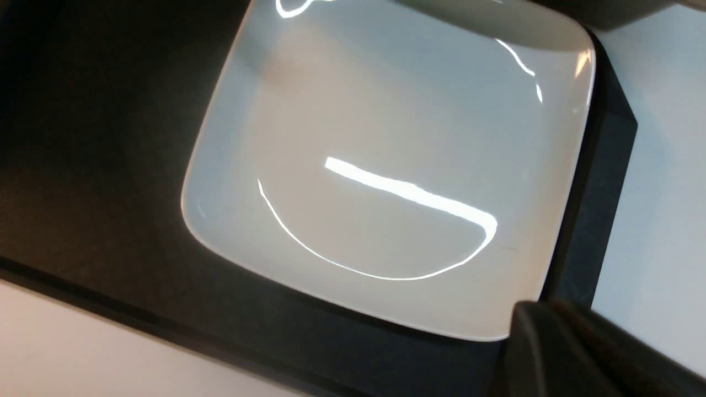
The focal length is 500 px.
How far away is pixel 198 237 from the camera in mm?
314

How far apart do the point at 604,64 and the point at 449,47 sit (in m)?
0.113

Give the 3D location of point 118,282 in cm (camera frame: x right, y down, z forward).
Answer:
(-15.6, 4.8, 32.1)

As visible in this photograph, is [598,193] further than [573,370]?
Yes

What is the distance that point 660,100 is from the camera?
37.2 cm

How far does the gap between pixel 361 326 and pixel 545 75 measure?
0.221 meters

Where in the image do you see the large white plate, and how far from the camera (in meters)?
(386,166), 0.344 meters

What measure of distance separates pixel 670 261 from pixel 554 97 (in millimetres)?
139

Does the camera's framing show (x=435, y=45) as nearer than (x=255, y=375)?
No

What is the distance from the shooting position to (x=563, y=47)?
363 mm

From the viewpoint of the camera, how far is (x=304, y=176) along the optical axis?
0.340 m

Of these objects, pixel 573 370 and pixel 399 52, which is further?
pixel 399 52

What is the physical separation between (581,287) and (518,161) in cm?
9.4

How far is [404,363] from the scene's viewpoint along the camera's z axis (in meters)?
0.322

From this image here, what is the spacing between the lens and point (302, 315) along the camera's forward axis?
324 mm

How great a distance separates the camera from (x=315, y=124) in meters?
0.347

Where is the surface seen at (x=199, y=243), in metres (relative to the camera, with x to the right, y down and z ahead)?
(-0.107, 0.023, 0.328)

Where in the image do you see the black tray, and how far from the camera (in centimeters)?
[110, 166], 33.4 centimeters

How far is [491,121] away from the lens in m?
0.355
